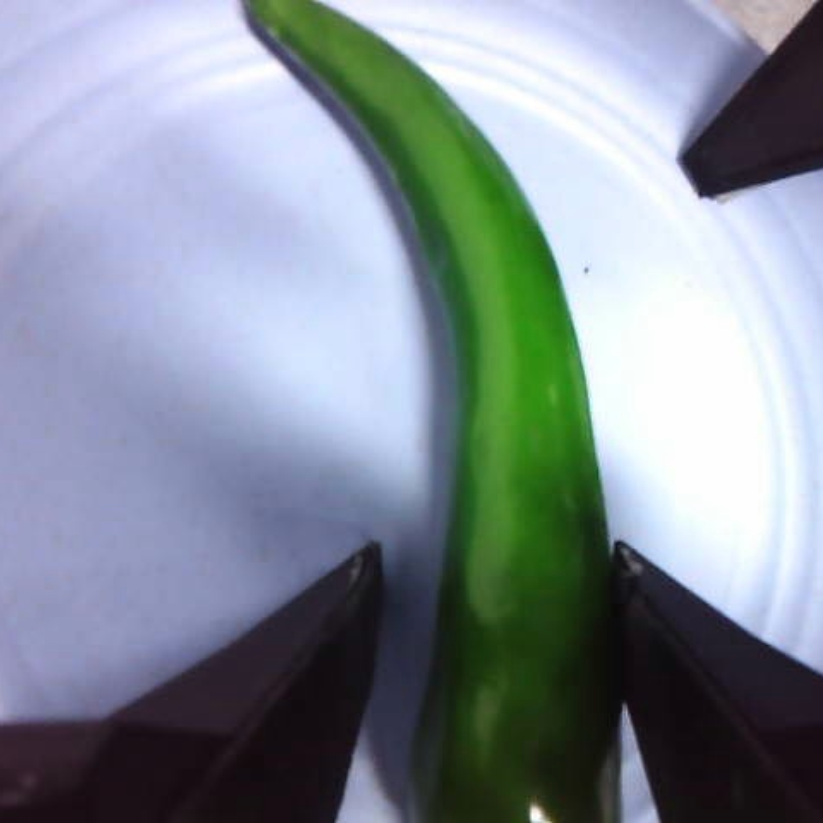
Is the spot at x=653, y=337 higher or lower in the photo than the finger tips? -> Higher.
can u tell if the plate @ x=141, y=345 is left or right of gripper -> Left.
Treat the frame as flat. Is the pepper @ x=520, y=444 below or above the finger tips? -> Above.
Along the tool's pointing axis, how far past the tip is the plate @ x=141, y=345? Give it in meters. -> 0.025m.
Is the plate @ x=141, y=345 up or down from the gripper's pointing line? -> Up.
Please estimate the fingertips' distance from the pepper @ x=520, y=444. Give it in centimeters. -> 2.4cm.
